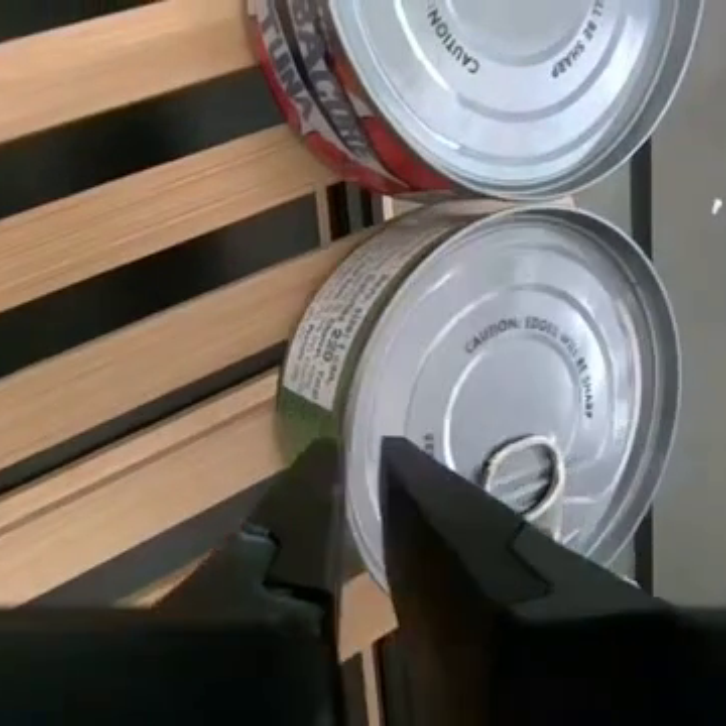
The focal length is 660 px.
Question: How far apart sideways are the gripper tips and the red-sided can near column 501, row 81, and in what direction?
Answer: 2.7 cm right

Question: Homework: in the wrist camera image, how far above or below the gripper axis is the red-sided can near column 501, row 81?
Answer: 6.2 cm up

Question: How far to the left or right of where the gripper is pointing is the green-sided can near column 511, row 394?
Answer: 3.5 cm right

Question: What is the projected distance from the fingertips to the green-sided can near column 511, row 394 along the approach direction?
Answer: 2.5 cm

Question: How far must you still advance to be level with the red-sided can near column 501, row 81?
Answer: 2.7 cm

